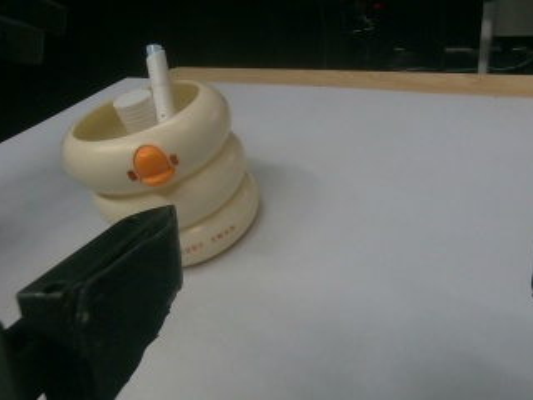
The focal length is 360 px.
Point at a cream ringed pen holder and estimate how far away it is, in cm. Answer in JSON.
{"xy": [174, 164], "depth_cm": 19.6}
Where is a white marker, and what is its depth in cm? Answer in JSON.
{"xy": [157, 62], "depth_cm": 22.2}
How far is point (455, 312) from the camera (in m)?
0.188
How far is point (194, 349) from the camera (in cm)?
19.9
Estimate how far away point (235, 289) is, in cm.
22.6
